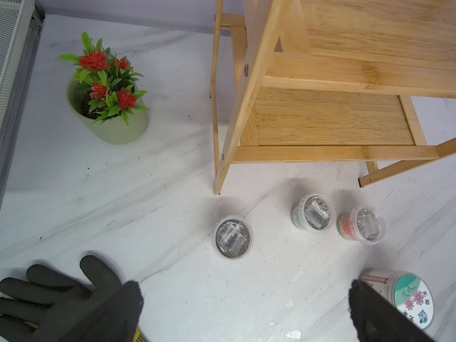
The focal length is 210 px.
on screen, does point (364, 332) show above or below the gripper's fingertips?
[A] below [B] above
[A] below
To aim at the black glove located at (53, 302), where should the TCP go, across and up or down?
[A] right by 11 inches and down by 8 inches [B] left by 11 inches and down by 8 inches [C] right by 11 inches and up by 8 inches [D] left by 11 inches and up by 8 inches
[B] left by 11 inches and down by 8 inches
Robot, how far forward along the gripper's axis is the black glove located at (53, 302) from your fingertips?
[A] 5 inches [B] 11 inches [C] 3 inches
[A] 5 inches
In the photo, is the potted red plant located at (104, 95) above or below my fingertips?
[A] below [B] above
[B] above
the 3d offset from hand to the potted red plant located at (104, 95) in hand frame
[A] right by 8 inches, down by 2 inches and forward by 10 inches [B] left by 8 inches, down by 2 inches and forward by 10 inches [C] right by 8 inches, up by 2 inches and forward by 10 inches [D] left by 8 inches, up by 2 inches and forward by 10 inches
[D] left by 8 inches, up by 2 inches and forward by 10 inches
